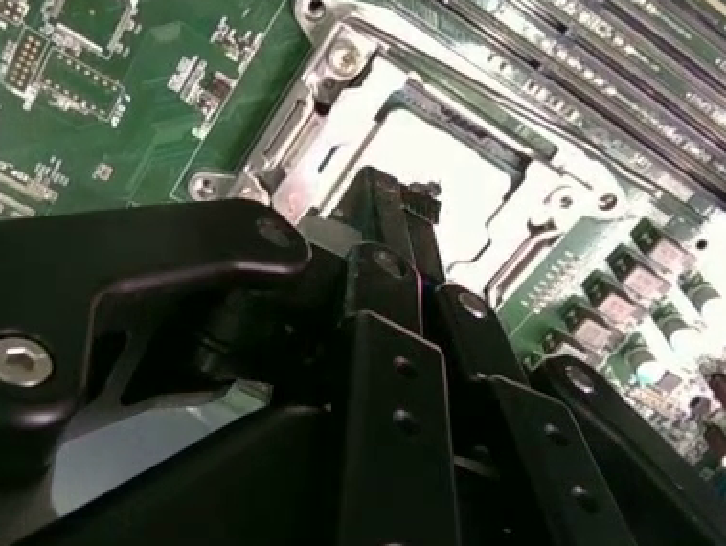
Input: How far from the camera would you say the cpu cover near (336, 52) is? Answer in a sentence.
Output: Looking through the camera, the cpu cover near (336, 52) is about 18.2 centimetres away.
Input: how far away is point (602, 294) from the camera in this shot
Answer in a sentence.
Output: The depth of point (602, 294) is 22.0 centimetres.
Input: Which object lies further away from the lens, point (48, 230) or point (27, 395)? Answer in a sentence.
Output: Between point (48, 230) and point (27, 395), the object deeper in the scene is point (48, 230).
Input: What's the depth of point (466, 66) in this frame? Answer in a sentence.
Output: Point (466, 66) sits 18.9 centimetres from the camera.
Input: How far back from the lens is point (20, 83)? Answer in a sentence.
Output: The camera sees point (20, 83) at a depth of 19.0 centimetres.
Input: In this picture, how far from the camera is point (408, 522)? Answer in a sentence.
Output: The depth of point (408, 522) is 7.1 centimetres.
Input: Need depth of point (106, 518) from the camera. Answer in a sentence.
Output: The camera sees point (106, 518) at a depth of 6.6 centimetres.
